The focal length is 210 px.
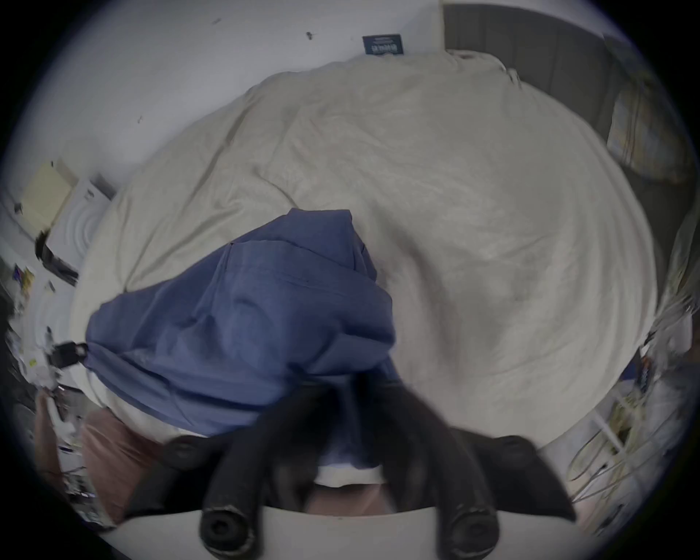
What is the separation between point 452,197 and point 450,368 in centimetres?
13.9

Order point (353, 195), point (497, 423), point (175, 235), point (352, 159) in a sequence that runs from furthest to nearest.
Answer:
1. point (175, 235)
2. point (352, 159)
3. point (353, 195)
4. point (497, 423)

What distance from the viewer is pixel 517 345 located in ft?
0.366

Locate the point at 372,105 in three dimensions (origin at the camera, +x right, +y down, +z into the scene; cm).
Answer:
(3.5, -26.6, 24.1)

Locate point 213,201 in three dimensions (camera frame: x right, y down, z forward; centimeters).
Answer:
(-18.2, -10.6, 22.5)

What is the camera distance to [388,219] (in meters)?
0.163

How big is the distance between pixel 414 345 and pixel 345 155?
0.202 meters

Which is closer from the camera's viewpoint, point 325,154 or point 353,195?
point 353,195

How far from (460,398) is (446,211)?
143 millimetres

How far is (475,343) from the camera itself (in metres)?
0.119

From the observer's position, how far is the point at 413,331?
13.0 cm

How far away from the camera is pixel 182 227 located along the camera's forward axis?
0.222 meters

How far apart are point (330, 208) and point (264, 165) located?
0.124m

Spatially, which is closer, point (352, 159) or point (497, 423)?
point (497, 423)

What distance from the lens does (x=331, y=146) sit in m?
0.214

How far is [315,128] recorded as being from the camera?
0.236 metres

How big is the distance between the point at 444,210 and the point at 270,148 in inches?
9.36

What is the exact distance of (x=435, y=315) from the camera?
13.1 cm

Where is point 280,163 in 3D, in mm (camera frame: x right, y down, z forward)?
(-83, -139, 212)

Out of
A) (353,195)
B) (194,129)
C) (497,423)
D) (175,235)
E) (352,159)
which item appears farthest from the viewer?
(194,129)

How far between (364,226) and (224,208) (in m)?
0.174

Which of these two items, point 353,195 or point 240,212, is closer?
point 353,195

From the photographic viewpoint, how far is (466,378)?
0.114 m
